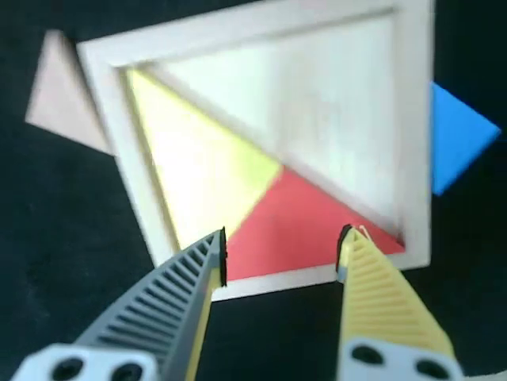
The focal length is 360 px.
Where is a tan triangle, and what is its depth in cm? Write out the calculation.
Pixel: (60, 106)
Edge pixels: (26, 113), (86, 89)
Apparent span = √((86 − 26)² + (113 − 89)²) = 65 px
Real span ≈ 2.6 cm
Distance from the camera = focal length × real span / apparent span = 360 × 2.6 / 65 = 14.4 cm
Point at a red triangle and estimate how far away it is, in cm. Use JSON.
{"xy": [289, 233], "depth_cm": 15.7}
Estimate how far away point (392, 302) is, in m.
0.092
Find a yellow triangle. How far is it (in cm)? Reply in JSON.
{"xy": [215, 176], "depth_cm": 14.9}
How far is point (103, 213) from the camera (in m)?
0.155
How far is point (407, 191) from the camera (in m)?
0.150
